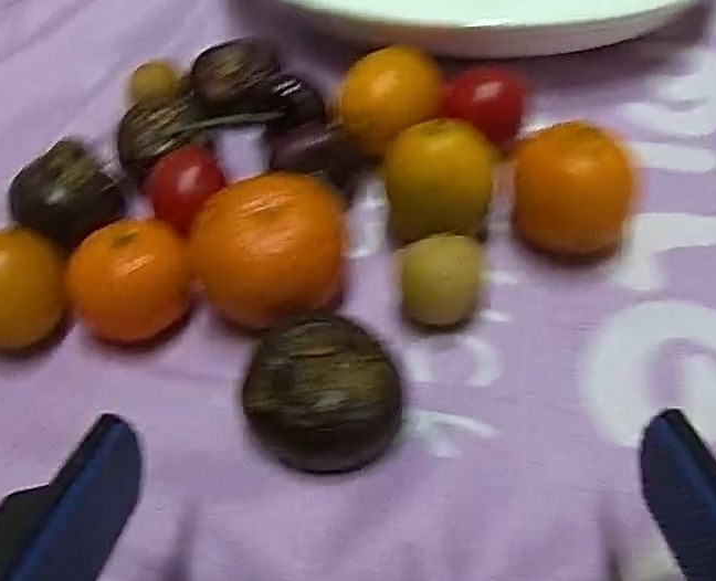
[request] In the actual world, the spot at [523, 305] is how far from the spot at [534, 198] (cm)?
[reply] 3.1 centimeters
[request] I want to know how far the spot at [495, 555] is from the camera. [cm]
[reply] 14.3 centimeters
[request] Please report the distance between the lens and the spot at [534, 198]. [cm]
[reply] 18.8 centimeters
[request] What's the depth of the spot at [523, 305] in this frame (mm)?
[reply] 191 millimeters
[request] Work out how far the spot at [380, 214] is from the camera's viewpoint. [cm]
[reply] 21.8 centimeters
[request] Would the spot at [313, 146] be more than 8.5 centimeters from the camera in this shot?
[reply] Yes
